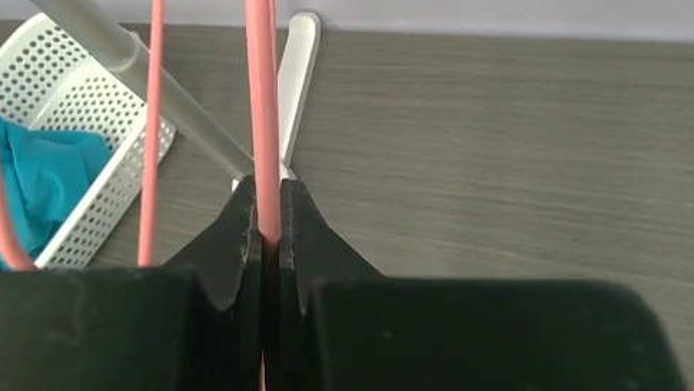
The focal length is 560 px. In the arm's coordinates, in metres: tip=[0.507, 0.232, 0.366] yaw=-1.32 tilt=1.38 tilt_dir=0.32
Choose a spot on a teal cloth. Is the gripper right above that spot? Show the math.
Teal cloth: pixel (49, 169)
Spot straight below the gripper: (433, 347)
Offset right in the picture ≈ -0.318 m
Offset up in the picture ≈ 0.153 m
Picture right, in the arm's axes = (cos(yaw), sin(yaw)) = (cos(-1.32), sin(-1.32)) = (0.248, -0.969)
Picture up, in the arm's axes = (-sin(yaw), cos(yaw)) = (0.969, 0.248)
Move = offset right · picture right + offset up · picture up = -0.318 · (0.248, -0.969) + 0.153 · (0.969, 0.248) = (0.069, 0.346) m
New position = tip + move = (0.507, 0.232) + (0.069, 0.346) = (0.576, 0.578) m
Distance to move = √(0.069² + 0.346²) = 0.353 m
Lined up (within 0.02 m)? 0.353 ≥ 0.02, so no
